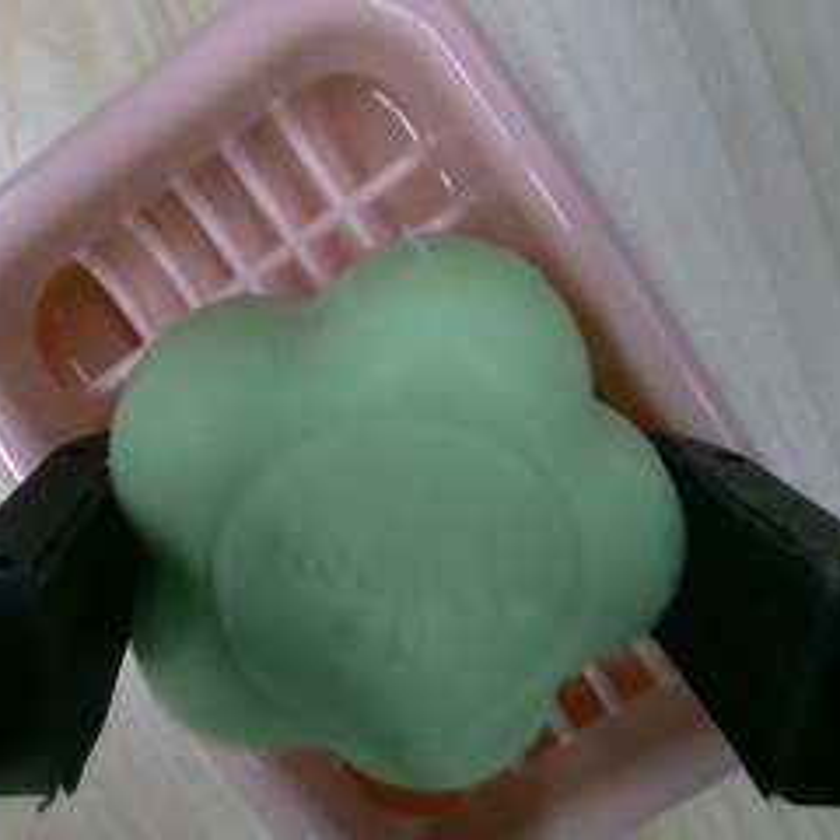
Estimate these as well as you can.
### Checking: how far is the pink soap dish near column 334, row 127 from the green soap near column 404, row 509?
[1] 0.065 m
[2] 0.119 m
1

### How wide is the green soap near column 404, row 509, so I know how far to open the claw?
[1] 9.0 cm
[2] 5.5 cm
2

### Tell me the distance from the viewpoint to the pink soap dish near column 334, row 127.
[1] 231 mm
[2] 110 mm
2

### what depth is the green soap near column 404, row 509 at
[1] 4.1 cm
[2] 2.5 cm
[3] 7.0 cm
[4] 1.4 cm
3

